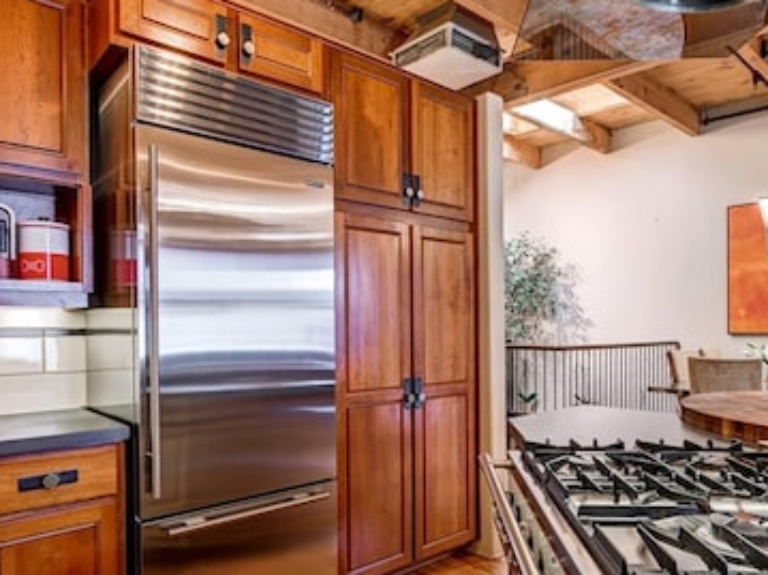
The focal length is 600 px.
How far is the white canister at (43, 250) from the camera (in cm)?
201.6
